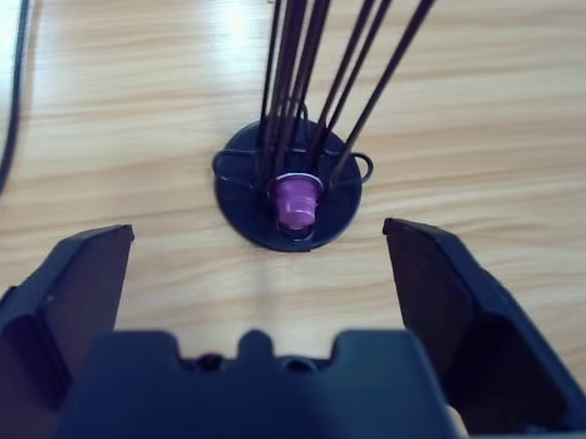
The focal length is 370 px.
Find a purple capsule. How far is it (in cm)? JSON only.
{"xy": [290, 200], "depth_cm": 23.6}
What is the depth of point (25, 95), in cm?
29.0
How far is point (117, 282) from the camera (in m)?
0.113
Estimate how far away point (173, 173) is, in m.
0.281
